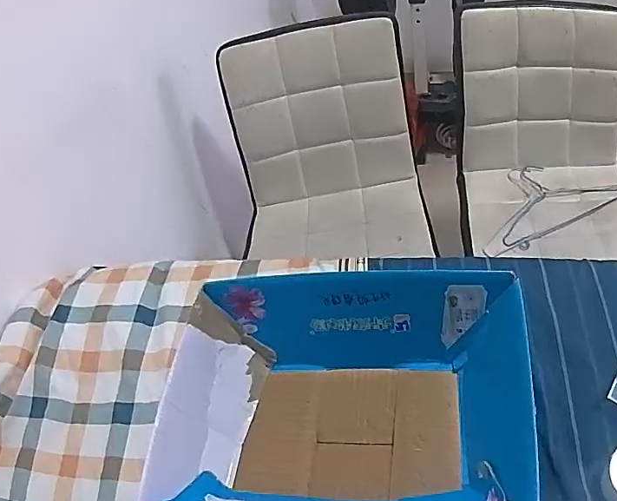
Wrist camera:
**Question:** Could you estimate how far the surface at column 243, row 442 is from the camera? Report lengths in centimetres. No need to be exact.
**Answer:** Somewhere near 54 cm.

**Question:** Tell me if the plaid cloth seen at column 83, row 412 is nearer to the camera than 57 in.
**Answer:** Yes.

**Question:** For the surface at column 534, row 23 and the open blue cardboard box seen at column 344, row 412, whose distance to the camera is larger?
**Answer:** The surface at column 534, row 23 is farther.

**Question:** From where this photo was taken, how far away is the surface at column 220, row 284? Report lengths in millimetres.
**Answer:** 562 mm from the camera.

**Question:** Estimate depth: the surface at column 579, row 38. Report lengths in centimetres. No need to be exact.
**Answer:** Estimated at 100 cm.

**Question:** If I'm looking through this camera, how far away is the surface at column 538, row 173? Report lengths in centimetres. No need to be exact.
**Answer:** About 118 cm from the camera.

